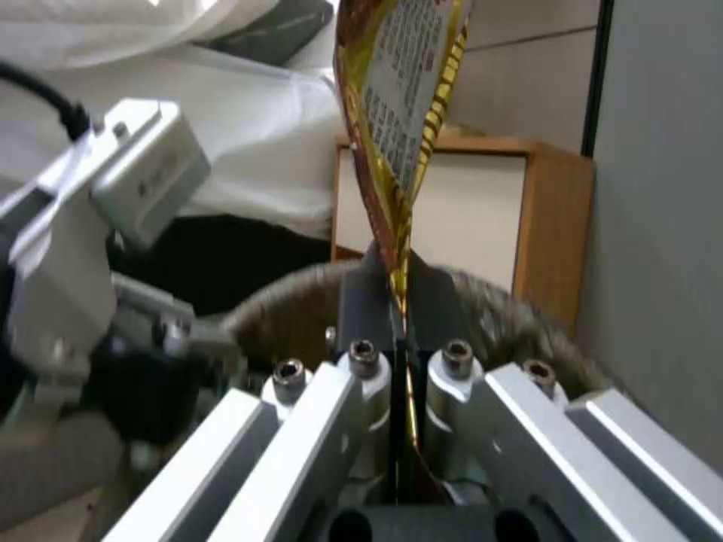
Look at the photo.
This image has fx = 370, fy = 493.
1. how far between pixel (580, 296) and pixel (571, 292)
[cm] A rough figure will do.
7 centimetres
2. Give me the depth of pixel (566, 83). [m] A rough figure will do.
0.69 metres
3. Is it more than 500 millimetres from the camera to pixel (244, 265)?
Yes
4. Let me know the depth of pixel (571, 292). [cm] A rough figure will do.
65 centimetres
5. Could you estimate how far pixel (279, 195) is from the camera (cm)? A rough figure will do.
65 centimetres
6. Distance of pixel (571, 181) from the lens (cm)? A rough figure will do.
56 centimetres
